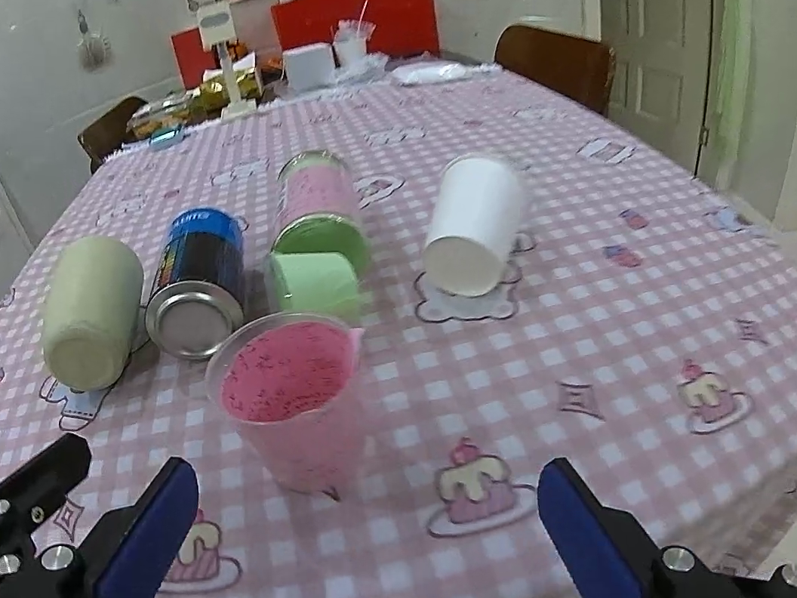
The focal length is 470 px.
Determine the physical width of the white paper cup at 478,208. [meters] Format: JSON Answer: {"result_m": 0.057}
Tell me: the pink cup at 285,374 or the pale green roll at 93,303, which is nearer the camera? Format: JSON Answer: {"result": "pink cup"}
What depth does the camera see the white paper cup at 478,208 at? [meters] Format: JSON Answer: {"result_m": 0.286}
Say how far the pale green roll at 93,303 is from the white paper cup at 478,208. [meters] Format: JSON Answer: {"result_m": 0.261}
